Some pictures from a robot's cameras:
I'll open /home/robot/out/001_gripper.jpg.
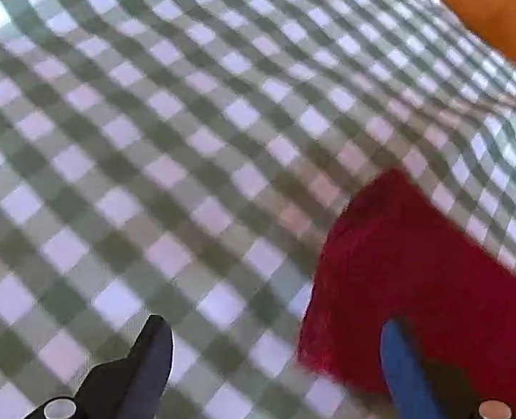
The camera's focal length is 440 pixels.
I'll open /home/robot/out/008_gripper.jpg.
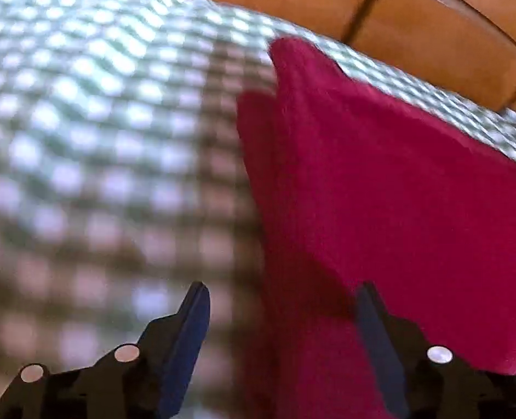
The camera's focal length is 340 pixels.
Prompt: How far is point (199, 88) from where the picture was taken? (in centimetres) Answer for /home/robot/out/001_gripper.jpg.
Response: About 21.4 cm

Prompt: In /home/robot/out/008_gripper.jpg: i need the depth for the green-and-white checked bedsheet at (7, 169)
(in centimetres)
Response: About 12.6 cm

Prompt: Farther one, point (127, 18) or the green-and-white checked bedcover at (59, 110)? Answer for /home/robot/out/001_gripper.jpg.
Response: Point (127, 18)

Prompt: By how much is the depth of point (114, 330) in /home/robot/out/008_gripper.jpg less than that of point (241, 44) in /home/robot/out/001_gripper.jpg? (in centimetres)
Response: 12.0 cm

